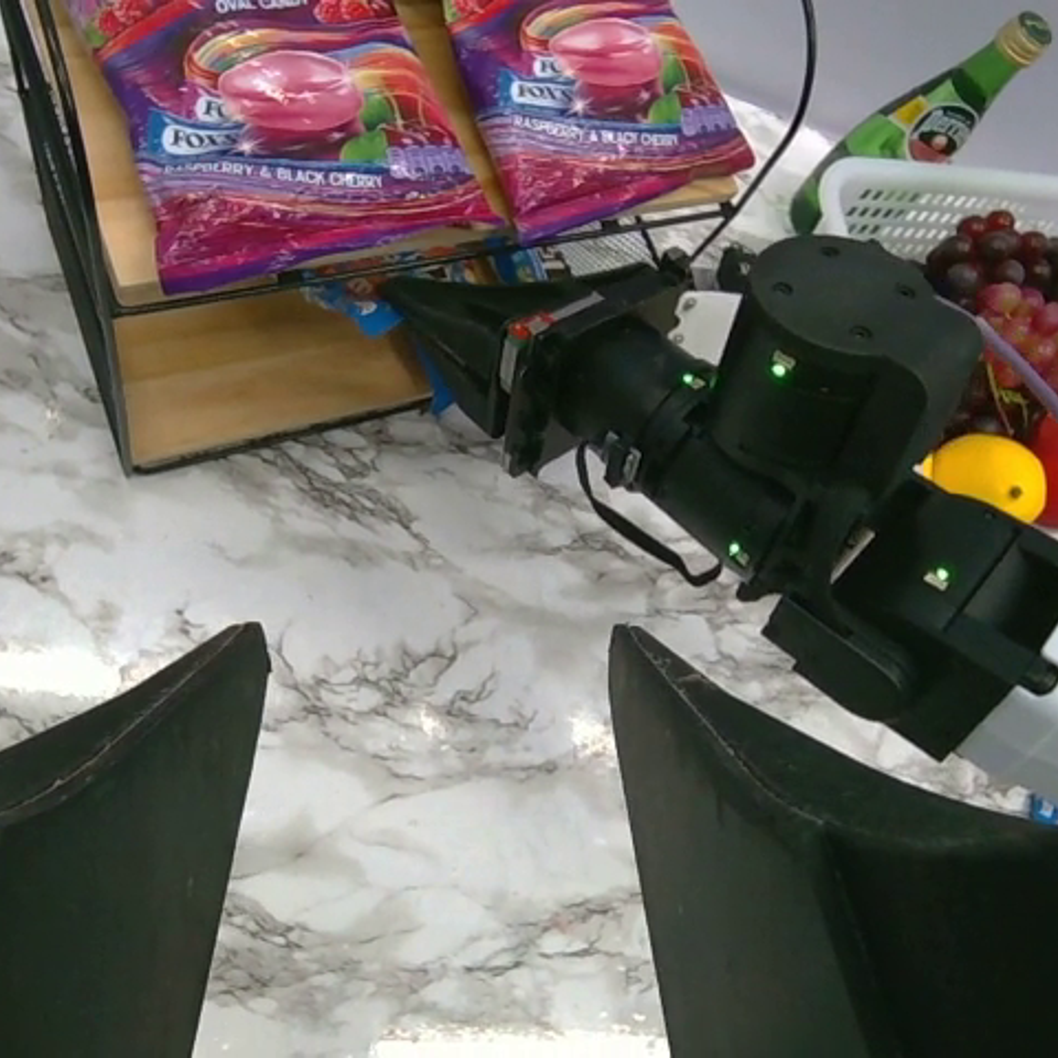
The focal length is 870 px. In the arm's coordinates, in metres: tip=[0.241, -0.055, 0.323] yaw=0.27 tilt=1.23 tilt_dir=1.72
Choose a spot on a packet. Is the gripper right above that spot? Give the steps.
Packet: at (600, 104)
Spot straight below the gripper: (262, 772)
Error right in the picture: about 0.098 m
Error up in the picture: about 0.254 m
Picture right, in the arm's axes = (cos(yaw), sin(yaw)) = (cos(0.27), sin(0.27)) = (0.964, 0.267)
Picture up, in the arm's axes = (-sin(yaw), cos(yaw)) = (-0.267, 0.964)
Move = error right * picture right + error up * picture up = 0.098 * (0.964, 0.267) + 0.254 * (-0.267, 0.964) = (0.027, 0.271) m
Target = tip + move = (0.241, -0.055) + (0.027, 0.271) = (0.268, 0.216) m
Length of the move = sqrt(0.027^2 + 0.271^2) = 0.272 m
Lined up (within 0.02 m)? 0.272 >= 0.02, so no
